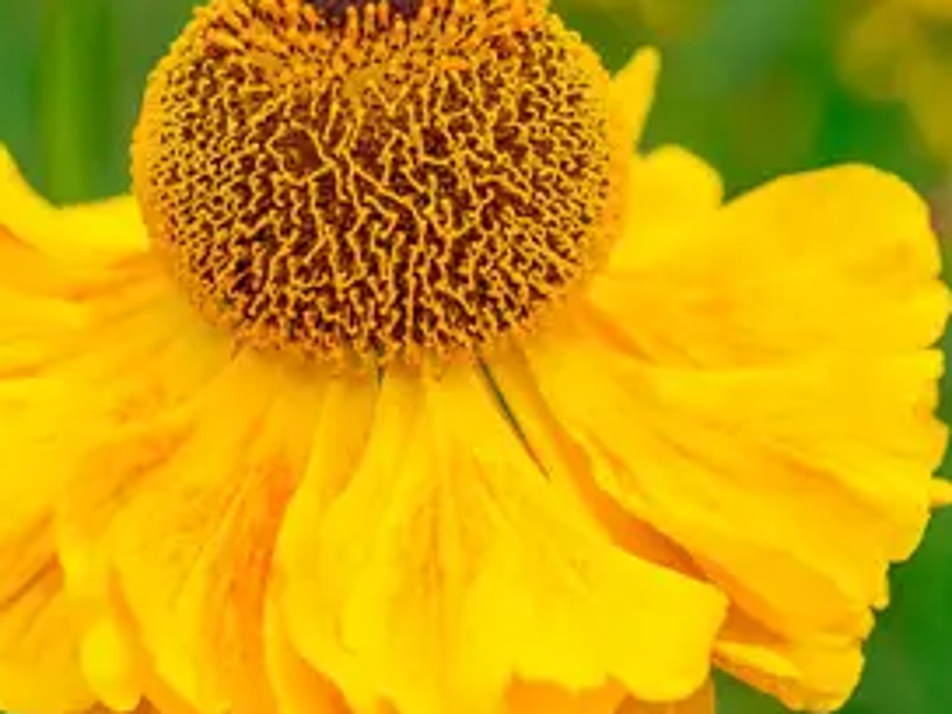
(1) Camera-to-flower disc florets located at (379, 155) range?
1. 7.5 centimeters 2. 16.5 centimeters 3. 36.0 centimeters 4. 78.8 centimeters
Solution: 2. 16.5 centimeters
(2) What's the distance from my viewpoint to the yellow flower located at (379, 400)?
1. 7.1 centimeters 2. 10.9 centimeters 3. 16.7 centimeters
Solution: 3. 16.7 centimeters
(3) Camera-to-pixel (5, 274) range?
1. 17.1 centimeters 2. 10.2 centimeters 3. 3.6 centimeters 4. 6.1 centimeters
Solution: 1. 17.1 centimeters
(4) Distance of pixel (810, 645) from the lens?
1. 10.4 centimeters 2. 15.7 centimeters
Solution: 2. 15.7 centimeters
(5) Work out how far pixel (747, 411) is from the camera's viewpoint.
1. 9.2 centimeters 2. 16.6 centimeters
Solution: 2. 16.6 centimeters
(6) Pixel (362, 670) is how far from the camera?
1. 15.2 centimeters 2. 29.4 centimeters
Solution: 1. 15.2 centimeters
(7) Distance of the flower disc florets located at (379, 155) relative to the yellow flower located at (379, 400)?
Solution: 1.0 centimeters
